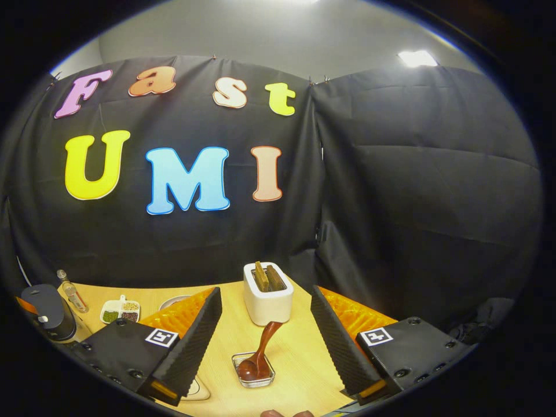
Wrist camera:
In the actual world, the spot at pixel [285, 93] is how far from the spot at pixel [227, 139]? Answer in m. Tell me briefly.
Somewhere around 0.587 m.
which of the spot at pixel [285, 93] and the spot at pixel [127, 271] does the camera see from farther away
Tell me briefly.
the spot at pixel [285, 93]
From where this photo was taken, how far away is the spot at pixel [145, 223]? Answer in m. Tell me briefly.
The depth is 0.609 m.
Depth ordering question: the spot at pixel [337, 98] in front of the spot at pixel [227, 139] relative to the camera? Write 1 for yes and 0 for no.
0
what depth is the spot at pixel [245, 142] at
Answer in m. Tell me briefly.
The camera is 0.843 m from the spot at pixel [245, 142].
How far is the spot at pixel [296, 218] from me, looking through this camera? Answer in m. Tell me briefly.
Depth: 1.033 m.
